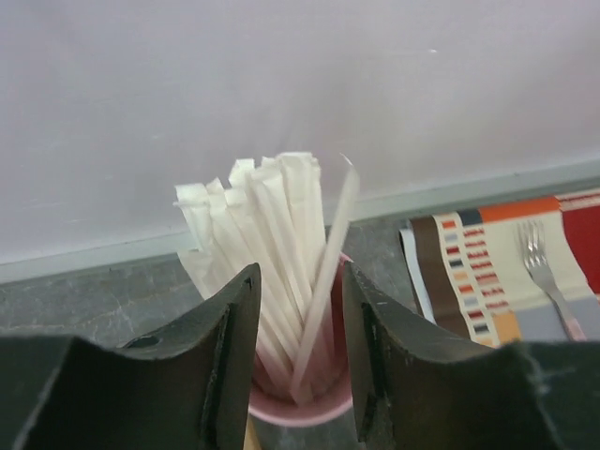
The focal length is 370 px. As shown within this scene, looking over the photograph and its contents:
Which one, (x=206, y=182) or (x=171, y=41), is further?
(x=206, y=182)

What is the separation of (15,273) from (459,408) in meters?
0.469

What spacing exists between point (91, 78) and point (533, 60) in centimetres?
30.2

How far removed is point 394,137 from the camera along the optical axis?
1.078 ft

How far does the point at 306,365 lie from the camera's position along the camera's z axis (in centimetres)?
26.6

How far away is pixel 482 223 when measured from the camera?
1.299 feet

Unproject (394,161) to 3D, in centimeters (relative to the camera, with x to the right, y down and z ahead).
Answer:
(8.9, -6.5, 36.8)

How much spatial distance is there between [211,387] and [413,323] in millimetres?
49

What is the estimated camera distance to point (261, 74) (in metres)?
0.232

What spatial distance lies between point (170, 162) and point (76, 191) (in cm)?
8.7

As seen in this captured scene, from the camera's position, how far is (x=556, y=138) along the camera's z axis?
39.2 cm

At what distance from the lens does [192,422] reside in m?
0.063

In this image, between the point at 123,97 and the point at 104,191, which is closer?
the point at 123,97

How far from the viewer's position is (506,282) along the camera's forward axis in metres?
0.381

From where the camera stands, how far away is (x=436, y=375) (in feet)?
0.147

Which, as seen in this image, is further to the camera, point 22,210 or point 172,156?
point 22,210

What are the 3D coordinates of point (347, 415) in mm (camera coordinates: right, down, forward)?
(38, 174, 335)

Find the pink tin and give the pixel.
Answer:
[300,412]
